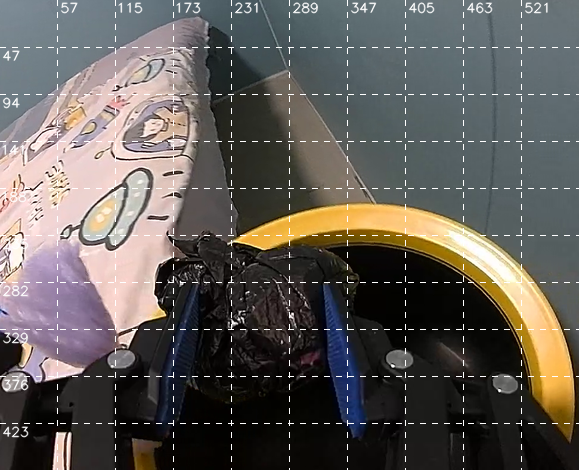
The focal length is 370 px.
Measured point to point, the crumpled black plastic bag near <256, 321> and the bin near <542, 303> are 156 mm apart.
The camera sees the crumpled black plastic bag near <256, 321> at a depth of 117 mm.
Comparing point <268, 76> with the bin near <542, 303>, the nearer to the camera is the bin near <542, 303>.
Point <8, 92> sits 1342 mm from the camera.
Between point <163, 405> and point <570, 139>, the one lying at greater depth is point <570, 139>.
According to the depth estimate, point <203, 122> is 723 mm from the camera.
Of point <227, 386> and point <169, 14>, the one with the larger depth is point <169, 14>.
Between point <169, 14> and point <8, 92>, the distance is 933 mm.
